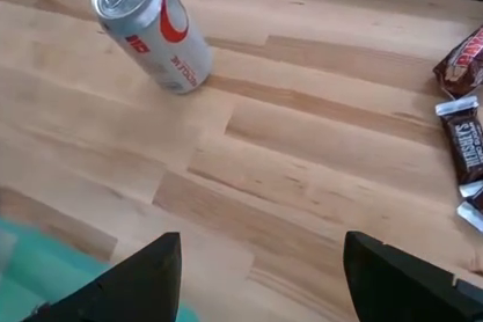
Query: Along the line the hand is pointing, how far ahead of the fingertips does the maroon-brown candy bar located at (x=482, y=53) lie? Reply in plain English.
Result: Along where the gripper points, the separation between its tips and the maroon-brown candy bar located at (x=482, y=53) is 0.217 metres.
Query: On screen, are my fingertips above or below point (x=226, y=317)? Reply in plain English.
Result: In the camera image, the fingertips are above point (x=226, y=317).
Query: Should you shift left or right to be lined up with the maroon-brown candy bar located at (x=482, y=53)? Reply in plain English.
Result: To bring the tool in line with the maroon-brown candy bar located at (x=482, y=53), nudge it right.
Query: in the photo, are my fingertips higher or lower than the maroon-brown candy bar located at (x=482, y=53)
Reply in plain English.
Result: The fingertips are lower in the photo.
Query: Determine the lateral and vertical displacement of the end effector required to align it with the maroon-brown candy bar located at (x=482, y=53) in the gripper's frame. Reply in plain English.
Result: To center the maroon-brown candy bar located at (x=482, y=53) on the tool axis, the gripper moves 0.187 metres right and 0.048 metres up.
